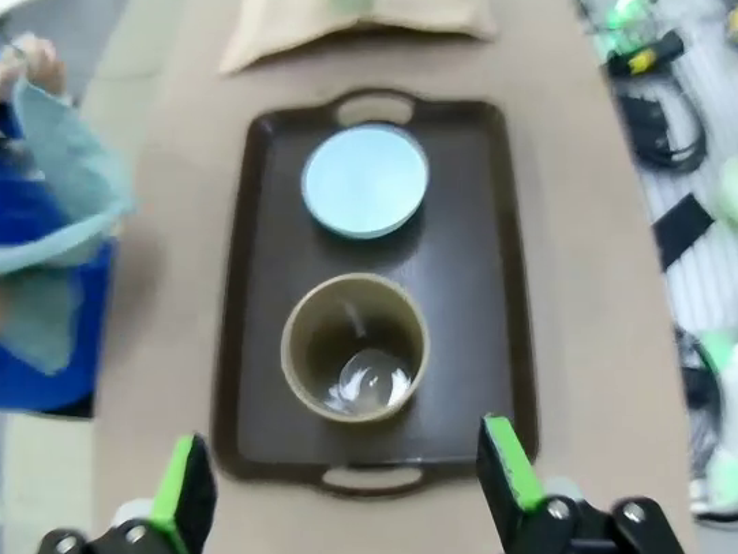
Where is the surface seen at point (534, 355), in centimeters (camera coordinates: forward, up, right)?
(41.1, -6.8, 14.3)

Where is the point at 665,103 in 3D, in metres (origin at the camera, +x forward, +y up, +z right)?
(0.706, 0.301, 0.502)

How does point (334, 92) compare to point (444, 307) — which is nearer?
point (444, 307)

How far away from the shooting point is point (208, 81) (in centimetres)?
61.1

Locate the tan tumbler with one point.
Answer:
[355,348]

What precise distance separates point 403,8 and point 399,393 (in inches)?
19.91

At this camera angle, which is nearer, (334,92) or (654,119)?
(334,92)

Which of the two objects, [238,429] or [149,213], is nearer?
[238,429]

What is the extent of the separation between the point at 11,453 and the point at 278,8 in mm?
1640

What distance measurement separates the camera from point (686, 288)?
58.7 centimetres

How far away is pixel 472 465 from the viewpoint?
0.397 m

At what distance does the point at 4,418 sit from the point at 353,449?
1637mm

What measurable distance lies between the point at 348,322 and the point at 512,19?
50.4 cm

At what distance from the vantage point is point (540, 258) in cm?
47.4

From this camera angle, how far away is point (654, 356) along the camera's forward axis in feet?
1.395

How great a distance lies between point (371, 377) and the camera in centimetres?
43.6

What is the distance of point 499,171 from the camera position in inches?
19.71

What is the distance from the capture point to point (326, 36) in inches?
24.34
